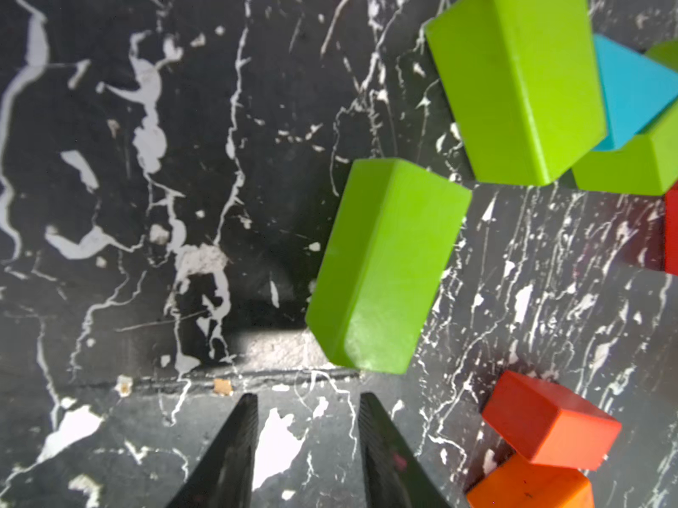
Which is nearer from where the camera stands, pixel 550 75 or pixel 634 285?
pixel 550 75

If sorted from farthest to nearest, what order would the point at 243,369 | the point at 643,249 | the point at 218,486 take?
1. the point at 643,249
2. the point at 243,369
3. the point at 218,486

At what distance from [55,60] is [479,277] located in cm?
16.4

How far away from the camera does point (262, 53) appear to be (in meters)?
0.081

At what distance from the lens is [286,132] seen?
9.0cm

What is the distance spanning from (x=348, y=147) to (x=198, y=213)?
0.178ft

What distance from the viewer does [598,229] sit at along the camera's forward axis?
16.2cm

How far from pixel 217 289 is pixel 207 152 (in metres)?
0.042

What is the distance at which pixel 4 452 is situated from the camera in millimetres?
80

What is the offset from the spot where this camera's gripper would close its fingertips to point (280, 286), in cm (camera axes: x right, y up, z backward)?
(-1.2, 3.8, -0.7)

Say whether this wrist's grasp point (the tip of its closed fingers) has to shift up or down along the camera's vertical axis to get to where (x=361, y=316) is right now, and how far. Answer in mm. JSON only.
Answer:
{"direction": "up", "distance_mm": 33}

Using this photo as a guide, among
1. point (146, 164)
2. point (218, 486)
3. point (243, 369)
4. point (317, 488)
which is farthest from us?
point (317, 488)

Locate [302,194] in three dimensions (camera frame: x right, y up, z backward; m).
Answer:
(-0.013, 0.019, -0.097)

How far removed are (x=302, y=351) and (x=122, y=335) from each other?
62 millimetres

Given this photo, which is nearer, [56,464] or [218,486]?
[218,486]

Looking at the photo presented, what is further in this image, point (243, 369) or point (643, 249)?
point (643, 249)

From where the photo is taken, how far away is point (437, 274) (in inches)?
3.48

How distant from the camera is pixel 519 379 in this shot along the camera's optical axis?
0.519 ft

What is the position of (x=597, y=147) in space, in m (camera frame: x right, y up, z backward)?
(0.090, 0.035, -0.110)

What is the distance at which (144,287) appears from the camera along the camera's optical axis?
85 mm

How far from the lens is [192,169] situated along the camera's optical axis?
3.21 inches

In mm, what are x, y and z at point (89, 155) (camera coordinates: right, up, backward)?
(-69, 25, -71)

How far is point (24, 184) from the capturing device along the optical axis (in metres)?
0.067

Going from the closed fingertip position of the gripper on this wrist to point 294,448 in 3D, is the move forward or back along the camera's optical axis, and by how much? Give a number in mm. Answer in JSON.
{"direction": "forward", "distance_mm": 28}

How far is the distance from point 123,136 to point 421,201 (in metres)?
0.084

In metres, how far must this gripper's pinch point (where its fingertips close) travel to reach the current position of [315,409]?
0.030
